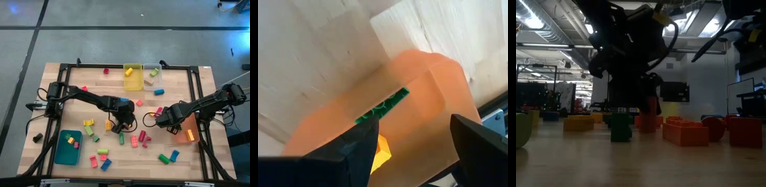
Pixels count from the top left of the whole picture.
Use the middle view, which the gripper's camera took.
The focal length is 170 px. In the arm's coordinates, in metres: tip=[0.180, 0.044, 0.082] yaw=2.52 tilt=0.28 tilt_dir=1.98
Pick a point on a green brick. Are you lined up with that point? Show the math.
Green brick: pixel (386, 105)
Where the gripper would land: (391, 71)
Error right in the picture: about -0.012 m
Error up in the picture: about -0.022 m
Picture right, in the arm's axes = (cos(yaw), sin(yaw)) = (cos(2.52), sin(2.52)) = (-0.813, 0.582)
Picture up, in the arm's axes = (-sin(yaw), cos(yaw)) = (-0.582, -0.813)
Move = error right * picture right + error up * picture up = -0.012 * (-0.813, 0.582) + (-0.022) * (-0.582, -0.813) = (0.023, 0.011) m
New position = tip + move = (0.180, 0.044) + (0.023, 0.011) = (0.203, 0.055) m
Length of the move = sqrt(0.023^2 + 0.011^2) = 0.025 m
Lined up (within 0.02 m)? 0.025 >= 0.02, so no
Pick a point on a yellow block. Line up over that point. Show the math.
Yellow block: pixel (381, 150)
Where the gripper would land: (391, 71)
Error right in the picture: about -0.020 m
Error up in the picture: about -0.086 m
Picture right, in the arm's axes = (cos(yaw), sin(yaw)) = (cos(2.52), sin(2.52)) = (-0.813, 0.582)
Picture up, in the arm's axes = (-sin(yaw), cos(yaw)) = (-0.582, -0.813)
Move = error right * picture right + error up * picture up = -0.020 * (-0.813, 0.582) + (-0.086) * (-0.582, -0.813) = (0.066, 0.058) m
New position = tip + move = (0.180, 0.044) + (0.066, 0.058) = (0.246, 0.102) m
Length of the move = sqrt(0.066^2 + 0.058^2) = 0.088 m
Lined up before moving (within 0.02 m)? 0.088 >= 0.02, so no
